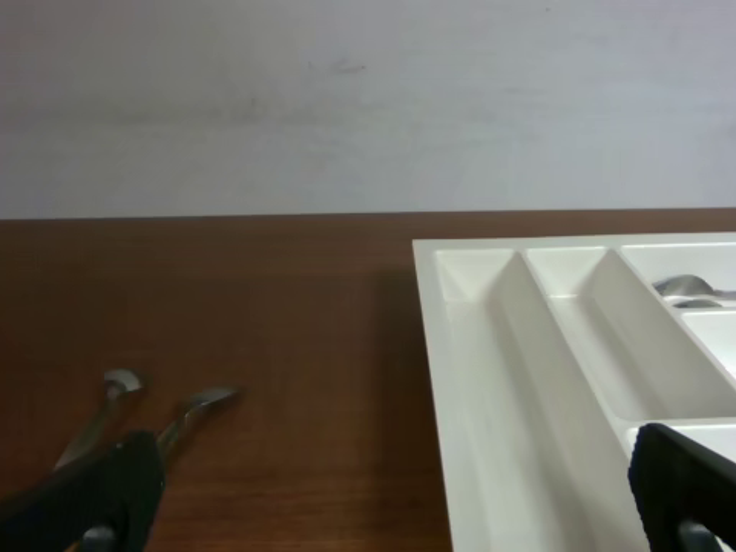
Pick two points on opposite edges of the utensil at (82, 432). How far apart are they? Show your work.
Physical size ≈ 7.6 cm
Opposite edges: (55, 466), (131, 371)
Size in pixels = √((131 − 55)² + (466 − 371)²) = 122 px
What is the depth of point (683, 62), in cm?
54.8
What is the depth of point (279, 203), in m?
0.611
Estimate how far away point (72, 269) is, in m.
0.504
